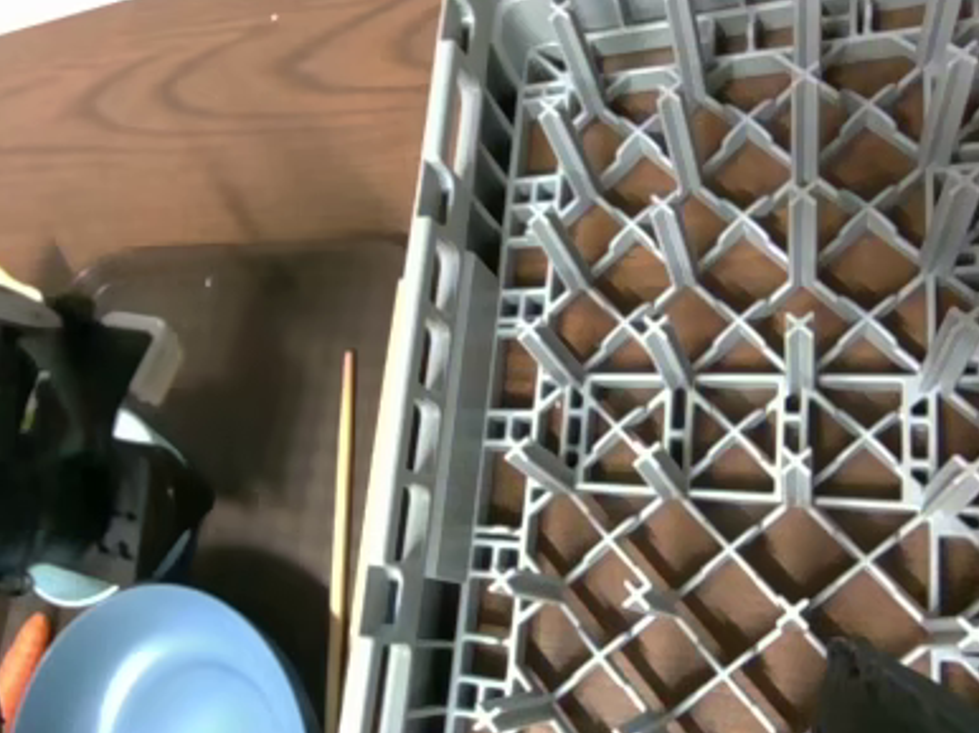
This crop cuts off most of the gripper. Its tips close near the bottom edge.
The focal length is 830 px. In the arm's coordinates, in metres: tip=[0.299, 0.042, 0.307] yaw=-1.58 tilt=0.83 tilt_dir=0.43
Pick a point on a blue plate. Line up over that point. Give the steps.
Blue plate: at (163, 706)
Where the gripper would land: (705, 685)
Gap right in the image ≈ -0.305 m
Gap up in the image ≈ -0.016 m
Image right, in the arm's axes = (cos(yaw), sin(yaw)) = (cos(-1.58), sin(-1.58)) = (-0.009, -1.000)
Image up, in the arm's axes = (-sin(yaw), cos(yaw)) = (1.000, -0.009)
Move = gap right · image right + gap up · image up = -0.305 · (-0.009, -1.000) + (-0.016) · (1.000, -0.009) = (-0.013, 0.305) m
Target = tip + move = (0.299, 0.042) + (-0.013, 0.305) = (0.286, 0.347) m
Length of the move = √((-0.013)² + 0.305²) = 0.305 m
Lined up before the move (within 0.02 m)? 0.305 ≥ 0.02, so no
